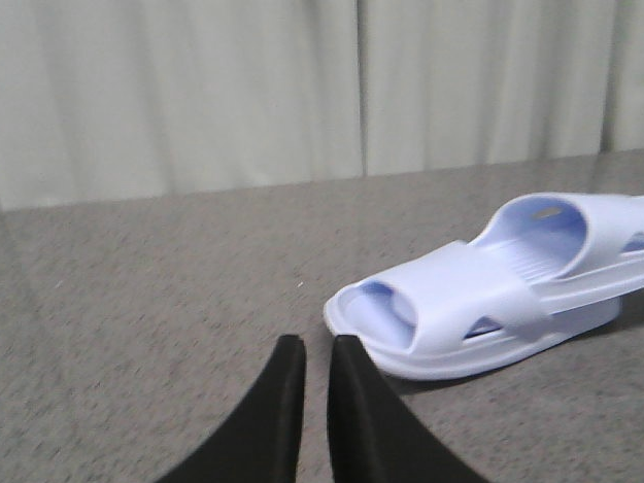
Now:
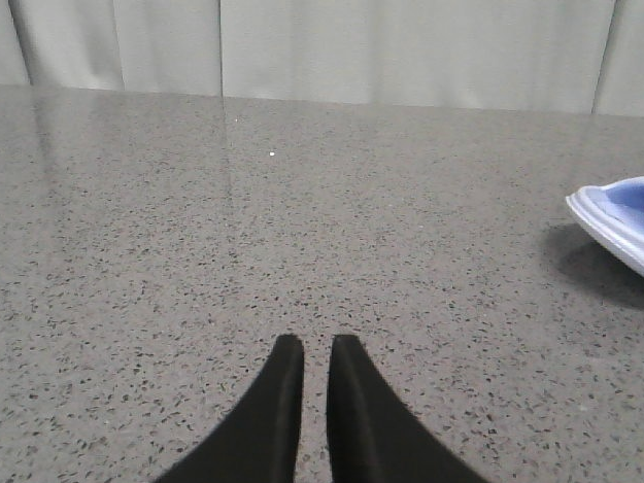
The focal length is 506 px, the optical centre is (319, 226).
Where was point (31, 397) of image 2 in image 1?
out of view
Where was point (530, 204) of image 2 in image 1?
[310, 296]
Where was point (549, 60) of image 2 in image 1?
[319, 137]
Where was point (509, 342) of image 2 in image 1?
hidden
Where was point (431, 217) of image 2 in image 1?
[223, 333]
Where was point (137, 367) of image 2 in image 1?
out of view
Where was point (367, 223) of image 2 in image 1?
[161, 357]
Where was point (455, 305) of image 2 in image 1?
hidden
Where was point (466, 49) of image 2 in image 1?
[246, 136]
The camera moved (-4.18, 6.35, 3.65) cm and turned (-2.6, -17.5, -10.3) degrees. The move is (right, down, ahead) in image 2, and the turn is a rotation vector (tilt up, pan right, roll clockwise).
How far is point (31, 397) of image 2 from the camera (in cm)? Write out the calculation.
Match in image 1: out of view, so can't triangulate
Depth ≈ 19.4 cm
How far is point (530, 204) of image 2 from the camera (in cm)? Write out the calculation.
Match in image 1: (310, 296)
Lens distortion: small
Corrected for the turn = (310, 296) rotated by (2.6, 17.5, 10.3) degrees = (456, 286)
Parallax in y = 286 − 204 = 82 px
Pixels from centre = 286 − 226 = 60 px
Depth = (focal length × move down − pixels from centre × move ahead) / parallax = (506 × 6.35 − 60 × 3.65) / 82 = (3213.1 − 219) / 82 = 2994.1 / 82 = 36.5 cm
